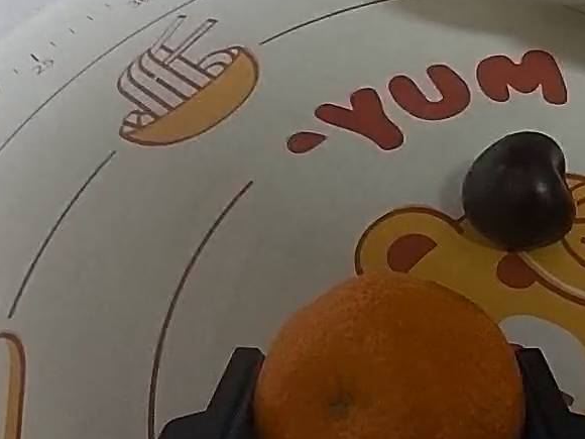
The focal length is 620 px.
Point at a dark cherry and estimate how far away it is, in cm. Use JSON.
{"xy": [513, 192], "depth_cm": 13.7}
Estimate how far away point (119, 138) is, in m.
0.187
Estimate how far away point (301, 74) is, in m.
0.199
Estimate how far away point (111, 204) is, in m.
0.170
